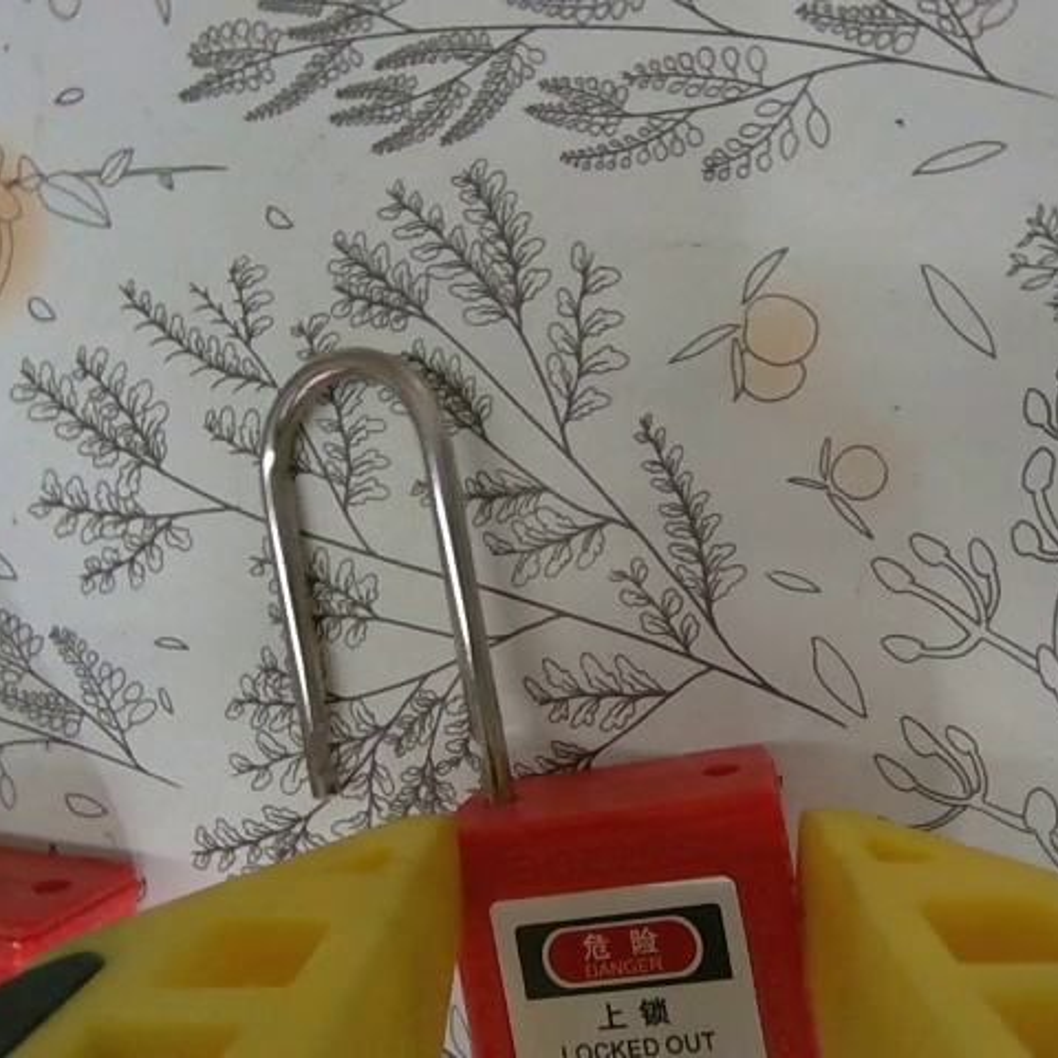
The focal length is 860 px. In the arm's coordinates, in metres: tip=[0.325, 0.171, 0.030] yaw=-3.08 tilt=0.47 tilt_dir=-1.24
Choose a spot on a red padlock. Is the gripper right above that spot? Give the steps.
Red padlock: pixel (629, 926)
Going straight down, the gripper lands at: (630, 856)
Offset right in the picture ~ 0.001 m
Offset up in the picture ~ -0.008 m
Picture right, in the arm's axes = (cos(yaw), sin(yaw)) = (cos(-3.08), sin(-3.08)) = (-0.998, -0.062)
Picture up, in the arm's axes = (-sin(yaw), cos(yaw)) = (0.062, -0.998)
Move = offset right * picture right + offset up * picture up = 0.001 * (-0.998, -0.062) + (-0.008) * (0.062, -0.998) = (-0.001, 0.008) m
Target = tip + move = (0.325, 0.171) + (-0.001, 0.008) = (0.324, 0.179) m
Distance to move = sqrt((-0.001)**2 + 0.008**2) = 0.008 m
Lined up (within 0.02 m)? 0.008 < 0.02, so yes
